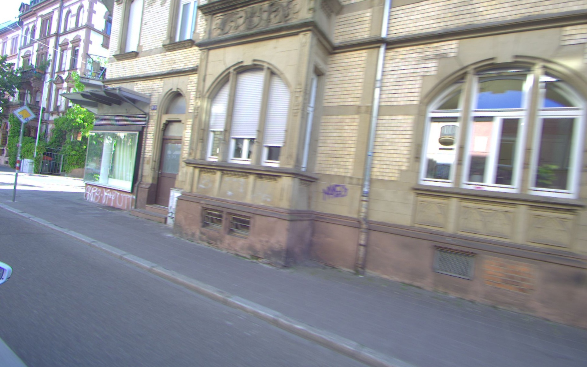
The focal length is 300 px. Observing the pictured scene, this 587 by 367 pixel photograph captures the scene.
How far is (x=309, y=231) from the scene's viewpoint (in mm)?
6524

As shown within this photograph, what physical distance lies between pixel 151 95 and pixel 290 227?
761 centimetres

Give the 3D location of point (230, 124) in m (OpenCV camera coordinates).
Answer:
(-1.51, -1.51, 7.03)

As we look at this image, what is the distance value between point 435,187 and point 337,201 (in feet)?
6.31

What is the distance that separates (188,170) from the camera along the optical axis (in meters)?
7.37

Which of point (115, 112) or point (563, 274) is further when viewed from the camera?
point (115, 112)

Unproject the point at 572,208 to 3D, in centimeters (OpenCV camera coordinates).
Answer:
(419, 24, 456)

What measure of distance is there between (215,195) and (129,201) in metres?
5.13

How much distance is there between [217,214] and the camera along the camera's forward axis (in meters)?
6.97

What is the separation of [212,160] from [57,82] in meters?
29.7

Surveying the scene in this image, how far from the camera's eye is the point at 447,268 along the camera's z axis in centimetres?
546

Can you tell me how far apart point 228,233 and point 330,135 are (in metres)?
3.04

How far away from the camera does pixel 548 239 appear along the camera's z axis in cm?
475

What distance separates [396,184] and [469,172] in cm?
129

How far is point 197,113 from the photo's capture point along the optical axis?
7337 mm

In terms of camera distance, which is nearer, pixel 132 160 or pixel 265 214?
pixel 265 214

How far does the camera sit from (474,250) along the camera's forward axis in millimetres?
5092

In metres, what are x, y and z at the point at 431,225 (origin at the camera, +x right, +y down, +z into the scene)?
(2.53, 0.60, 5.60)

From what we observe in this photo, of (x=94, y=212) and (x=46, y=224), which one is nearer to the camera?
(x=46, y=224)

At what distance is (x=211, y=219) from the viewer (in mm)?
7097

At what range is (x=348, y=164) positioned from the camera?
6369mm

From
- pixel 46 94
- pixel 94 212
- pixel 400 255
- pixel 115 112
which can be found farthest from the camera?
pixel 46 94

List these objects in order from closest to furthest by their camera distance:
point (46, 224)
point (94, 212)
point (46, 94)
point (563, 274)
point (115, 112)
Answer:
point (563, 274) → point (46, 224) → point (94, 212) → point (115, 112) → point (46, 94)
